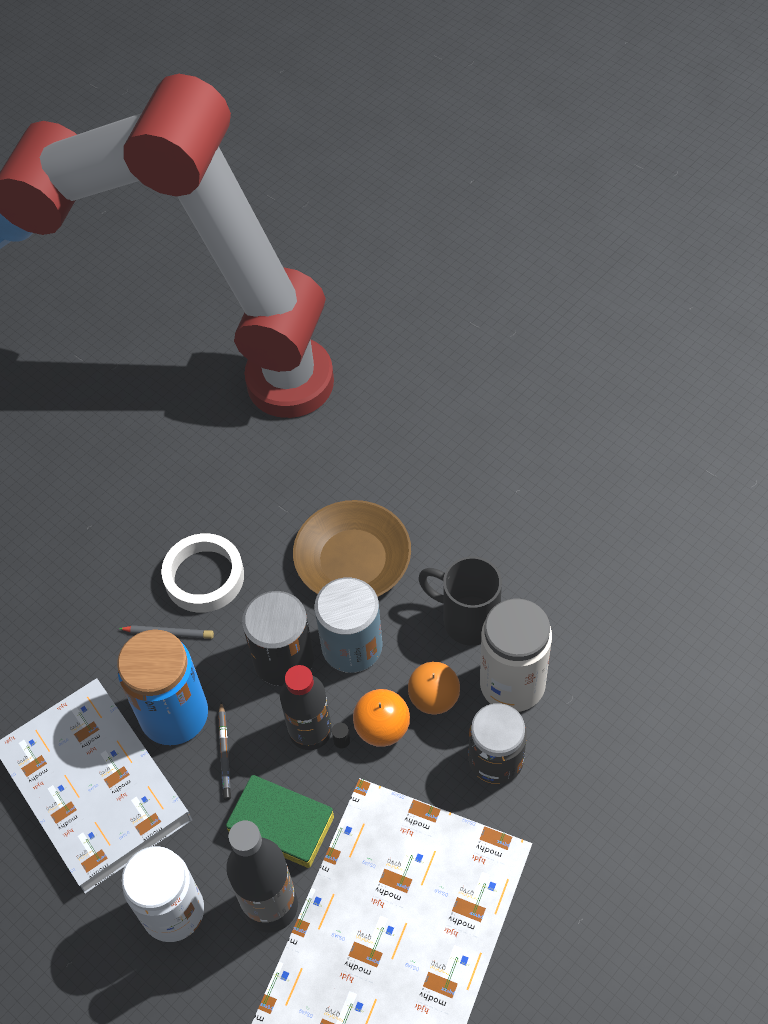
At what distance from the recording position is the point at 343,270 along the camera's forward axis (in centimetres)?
202.3

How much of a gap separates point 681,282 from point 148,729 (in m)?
0.974

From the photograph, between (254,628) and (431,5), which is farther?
(431,5)

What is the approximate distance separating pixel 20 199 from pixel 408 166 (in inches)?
26.99

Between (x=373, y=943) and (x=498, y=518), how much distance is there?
55.8 cm

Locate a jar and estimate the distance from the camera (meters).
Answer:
(497,743), 1.528 meters

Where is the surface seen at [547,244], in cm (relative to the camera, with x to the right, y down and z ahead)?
(23.7, -38.8, 203.3)

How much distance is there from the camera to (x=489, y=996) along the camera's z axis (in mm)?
1480

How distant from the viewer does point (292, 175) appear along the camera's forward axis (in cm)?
212.8

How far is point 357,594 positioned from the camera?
5.303 ft

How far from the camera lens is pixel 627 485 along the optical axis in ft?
5.936

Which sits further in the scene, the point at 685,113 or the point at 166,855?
the point at 685,113

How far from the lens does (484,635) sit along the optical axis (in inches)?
61.30

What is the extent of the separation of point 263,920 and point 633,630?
1.841ft

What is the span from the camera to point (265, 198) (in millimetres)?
2105

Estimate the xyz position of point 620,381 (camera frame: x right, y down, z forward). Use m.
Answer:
(0.320, -0.177, 1.898)

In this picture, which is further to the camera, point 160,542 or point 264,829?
point 160,542

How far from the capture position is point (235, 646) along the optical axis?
171.1 centimetres
